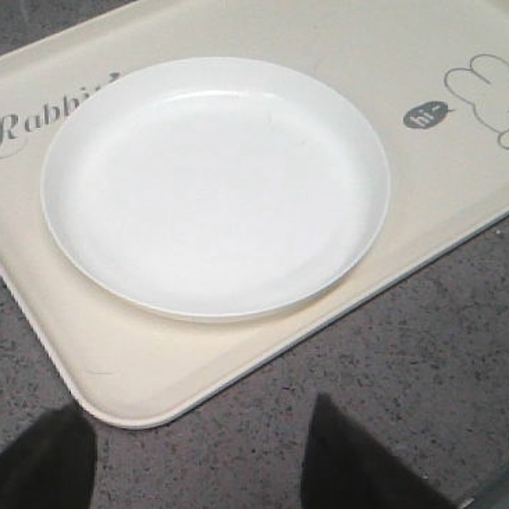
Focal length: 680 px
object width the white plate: 18 cm.
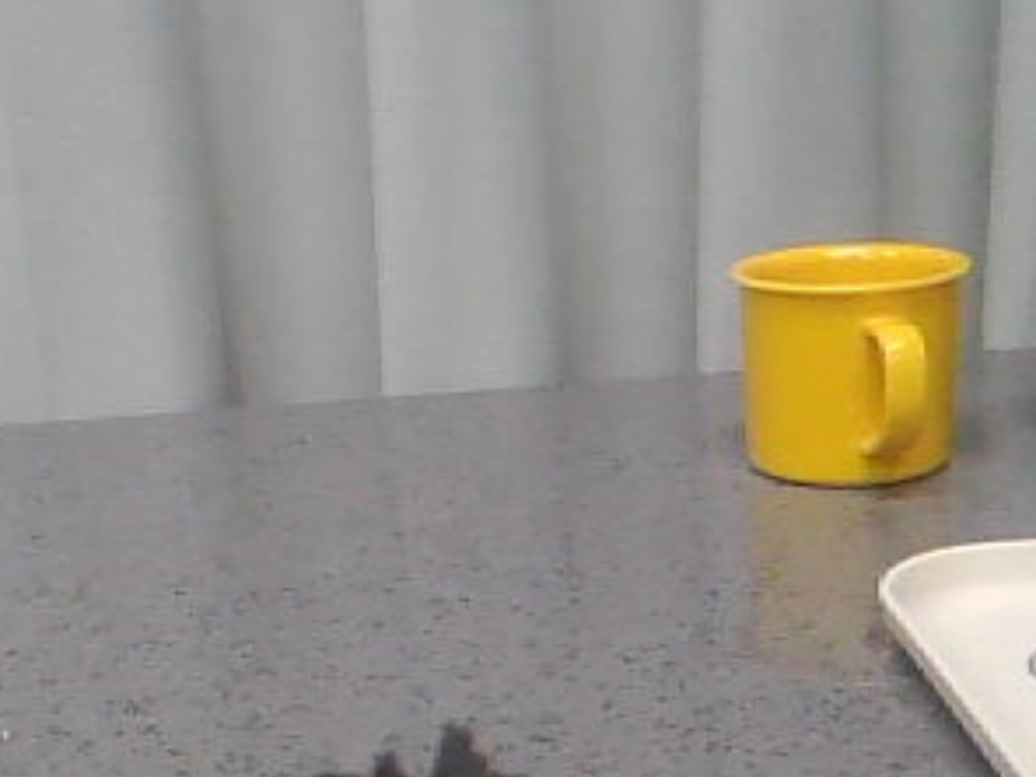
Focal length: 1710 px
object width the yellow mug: 7 cm.
